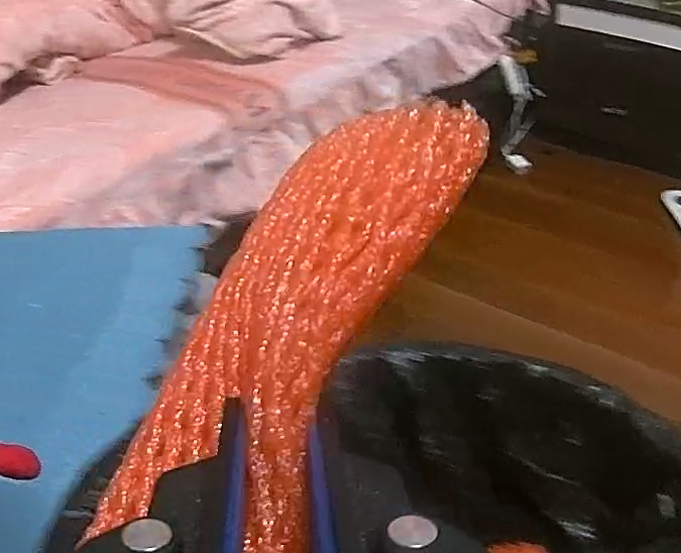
Tell me if the surface at <460, 483> is beyond 900 millimeters from the camera. No
Can you tell if the surface at <326, 202> is closer to the camera than the surface at <602, 448>? Yes
Estimate depth: the surface at <526, 290>. Tell me briefly. That's 1249 millimeters.
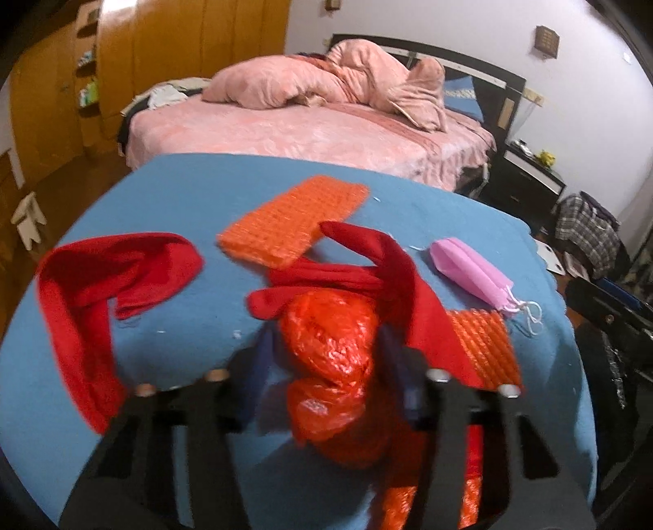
Tell me if the surface at <321, 428> is beyond 40 millimeters from the camera. Yes
Can you tell if the surface at <377, 252> is closer to the camera than the surface at <418, 192>? Yes
Estimate depth: the surface at <295, 204>. Tell me briefly. That's 202 millimeters.
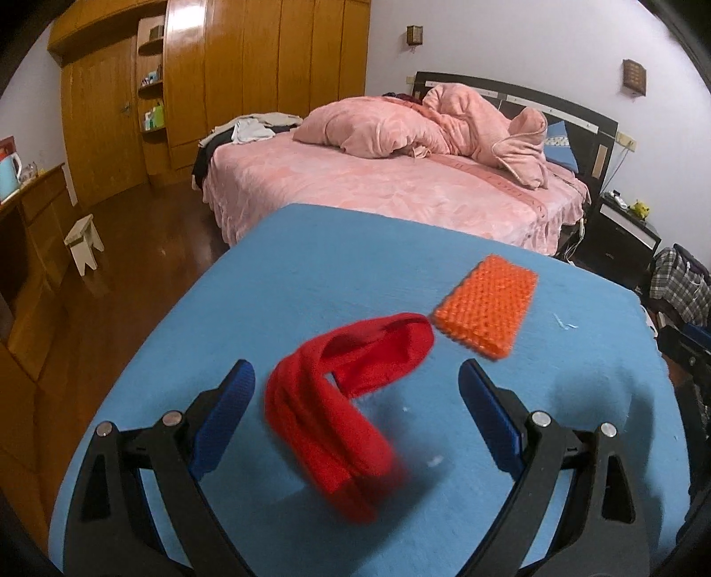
Tell me if the surface at <145, 257> is beyond 2000 millimeters from the camera. No
Can you tell if the surface at <397, 311> is closer to the camera than the surface at <477, 496>? No
Estimate depth: the surface at <129, 334>. Tell me briefly. That's 811 millimeters.
